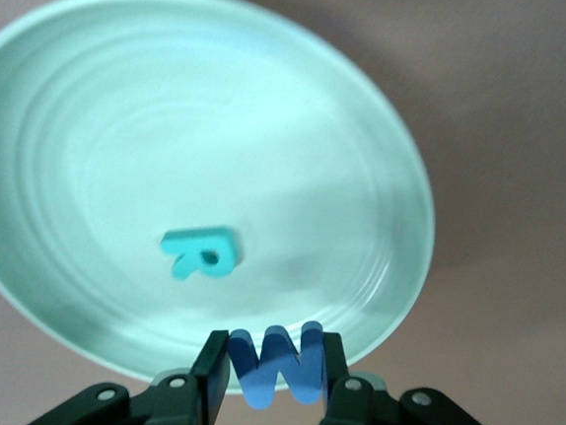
The z-distance from the camera to pixel (107, 5) is 0.12 metres.
Pixel (86, 240) lies at roughly 0.19 metres from the camera.
In the real scene, pixel (165, 200) and pixel (86, 240) are separated by 0.05 metres, point to point.
The image puts pixel (301, 423) at a depth of 0.28 metres.
